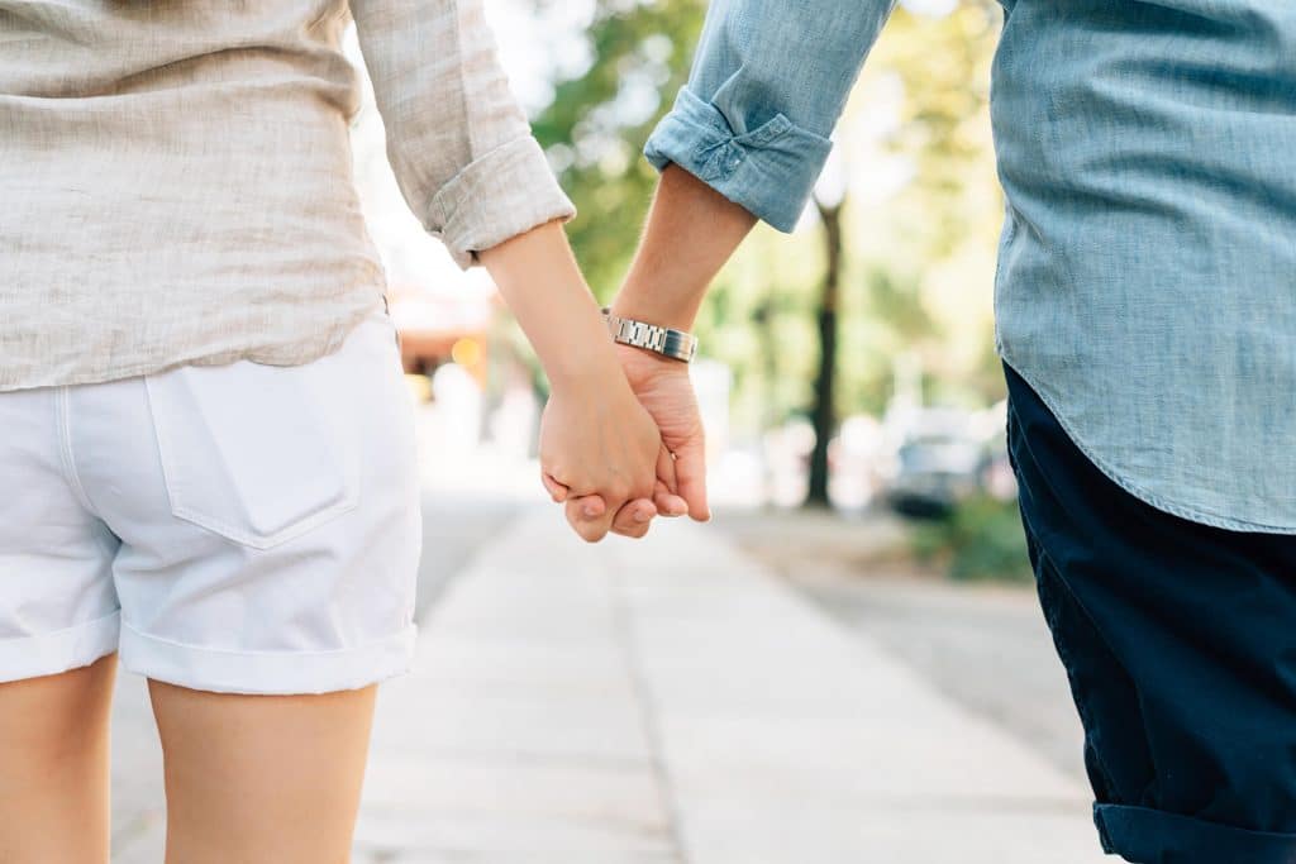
Hey, how wide's the back pocket of shorts? Measure in m. -> 0.13 metres
Compute the depth of the rolled shorts cuff located at (266, 666) in camera coordinates. Measure in m. -> 1.36 metres
Whats the length of the rolled shorts cuff located at (266, 666)
Measure in m. -> 0.17 metres
